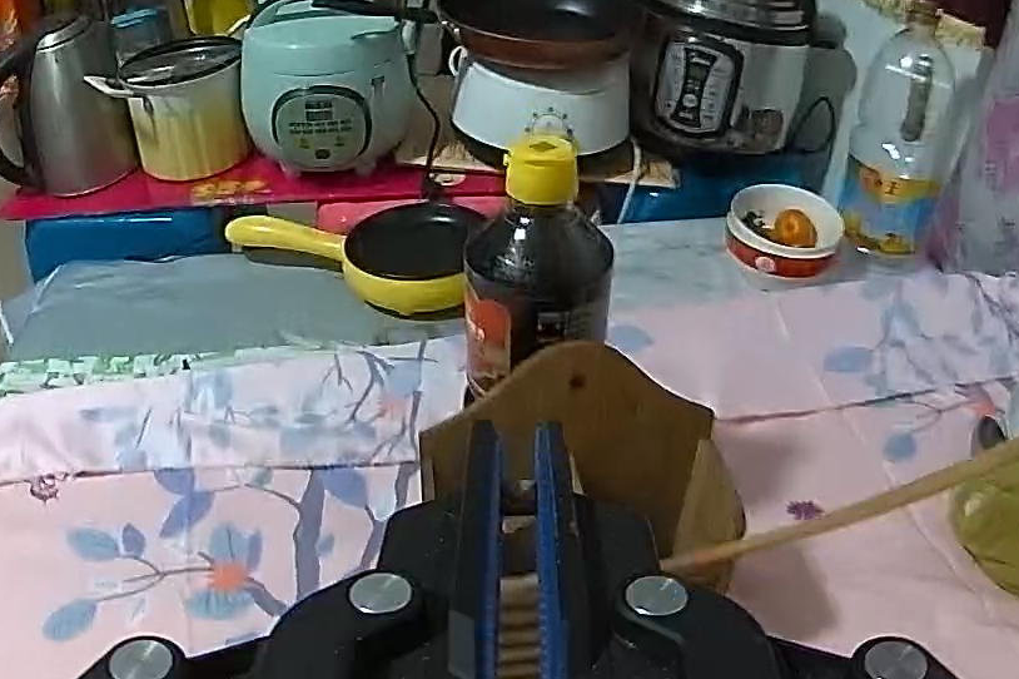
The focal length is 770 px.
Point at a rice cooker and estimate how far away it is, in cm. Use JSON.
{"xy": [329, 95], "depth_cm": 84.7}
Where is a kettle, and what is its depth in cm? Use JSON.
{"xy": [79, 147], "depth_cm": 87.1}
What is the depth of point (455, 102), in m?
0.963
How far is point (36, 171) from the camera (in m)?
0.877
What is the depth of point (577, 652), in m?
0.074
